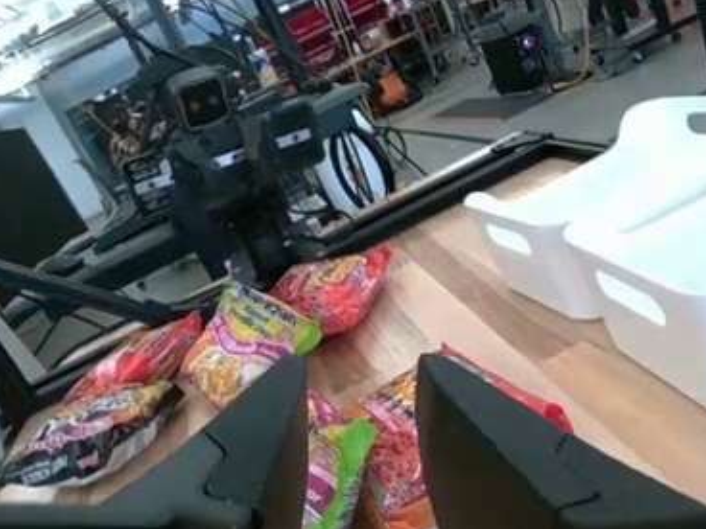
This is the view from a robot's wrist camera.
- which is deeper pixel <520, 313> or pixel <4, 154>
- Pixel <4, 154>.
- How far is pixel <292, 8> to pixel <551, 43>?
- 1.92 m.
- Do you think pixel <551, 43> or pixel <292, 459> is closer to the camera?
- Pixel <292, 459>.
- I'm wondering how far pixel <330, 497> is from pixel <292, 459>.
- 0.25 m.
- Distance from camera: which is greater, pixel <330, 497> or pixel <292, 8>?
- Pixel <292, 8>.
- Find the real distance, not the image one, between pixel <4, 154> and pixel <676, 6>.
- 4.32 m.
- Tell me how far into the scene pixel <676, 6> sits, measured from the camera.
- 3.99 m.
